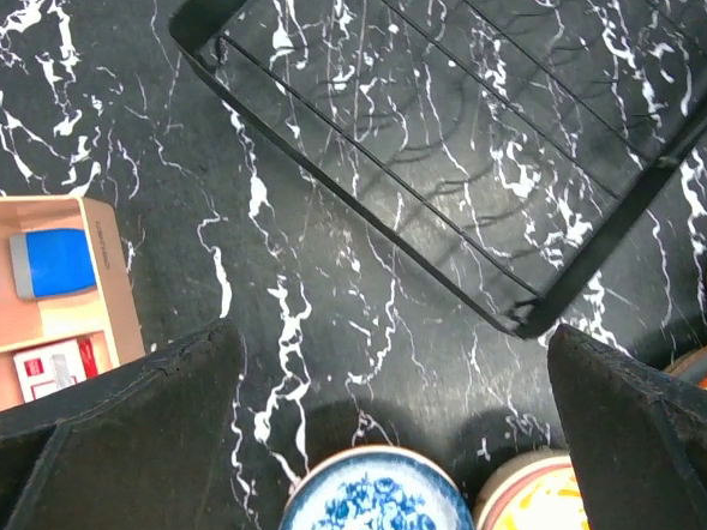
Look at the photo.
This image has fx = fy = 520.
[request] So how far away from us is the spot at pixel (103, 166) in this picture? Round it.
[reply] 0.37 m
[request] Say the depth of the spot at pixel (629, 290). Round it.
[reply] 0.37 m
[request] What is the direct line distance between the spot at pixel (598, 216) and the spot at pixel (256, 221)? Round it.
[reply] 0.25 m
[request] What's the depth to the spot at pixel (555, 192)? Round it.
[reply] 0.37 m
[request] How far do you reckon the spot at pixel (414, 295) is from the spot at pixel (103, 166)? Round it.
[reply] 0.23 m
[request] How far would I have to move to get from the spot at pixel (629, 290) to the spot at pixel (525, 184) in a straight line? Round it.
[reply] 0.11 m
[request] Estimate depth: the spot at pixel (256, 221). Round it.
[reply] 0.37 m
